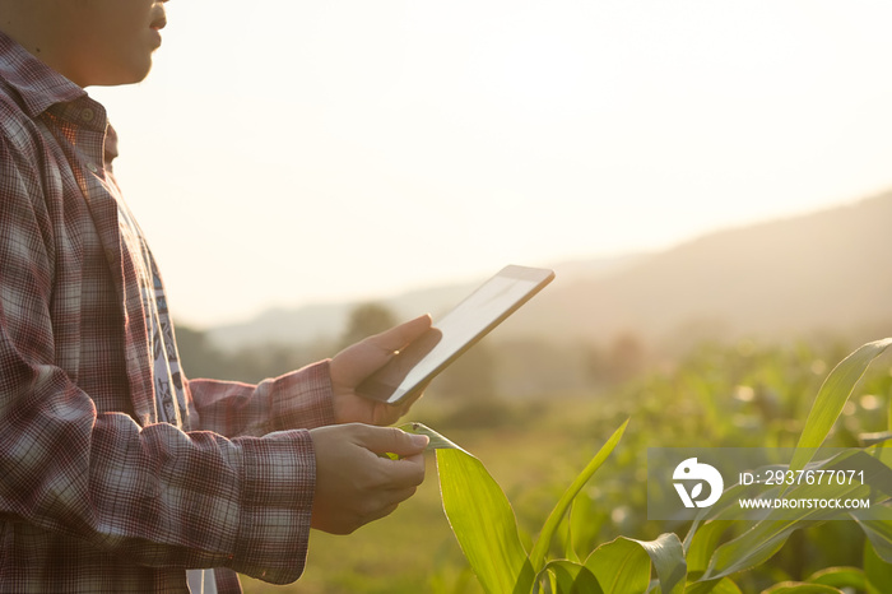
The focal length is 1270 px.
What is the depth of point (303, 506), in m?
0.989
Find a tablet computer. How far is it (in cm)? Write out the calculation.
Pixel: (454, 334)
Endpoints: (372, 398), (540, 268)
Apparent size = √((540 - 372)² + (398 - 268)²) = 212 px
True size ≈ 20.3 cm
Distance from the camera = focal length · true size / apparent size = 1270 · 20.3 / 212 = 121.6 cm
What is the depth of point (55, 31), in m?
1.097
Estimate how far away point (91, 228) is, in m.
1.059
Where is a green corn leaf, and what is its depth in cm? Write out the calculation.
Pixel: (570, 497)
Endpoints: (533, 569), (626, 420)
Apparent size = √((626 - 533)² + (569 - 420)²) = 176 px
True size ≈ 13.7 cm
Distance from the camera = focal length · true size / apparent size = 1270 · 13.7 / 176 = 98.9 cm
